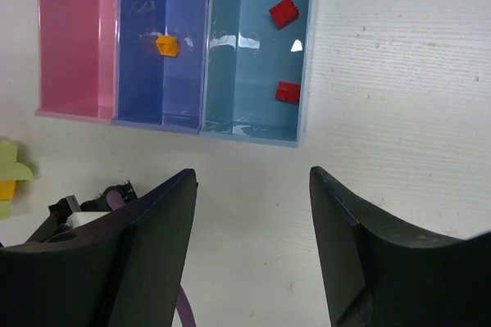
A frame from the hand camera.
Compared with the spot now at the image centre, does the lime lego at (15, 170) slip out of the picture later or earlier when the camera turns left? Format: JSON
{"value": "later"}
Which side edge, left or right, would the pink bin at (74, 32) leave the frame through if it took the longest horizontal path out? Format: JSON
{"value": "right"}
